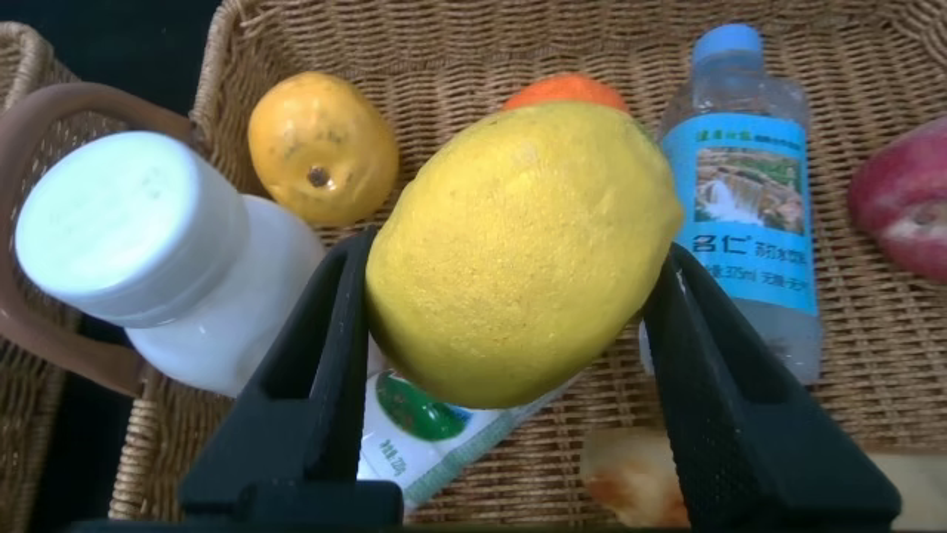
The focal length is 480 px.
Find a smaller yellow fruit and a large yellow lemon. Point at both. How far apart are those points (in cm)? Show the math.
Smaller yellow fruit: pixel (321, 145), depth ≈ 21.4 cm
Large yellow lemon: pixel (517, 253), depth ≈ 9.7 cm
Offset across the image ≈ 9.2 cm
Depth offset = 21.4 − 9.7 = 11.7 cm
Total distance = √(offset across the image² + depth offset²) = √(9.2² + 11.7²) = 14.9 cm
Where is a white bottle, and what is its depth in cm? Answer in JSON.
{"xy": [163, 253], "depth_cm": 9.2}
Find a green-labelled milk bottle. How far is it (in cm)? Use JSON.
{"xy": [429, 430], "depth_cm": 17.2}
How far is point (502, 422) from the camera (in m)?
0.182
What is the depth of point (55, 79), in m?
0.256
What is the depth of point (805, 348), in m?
0.169
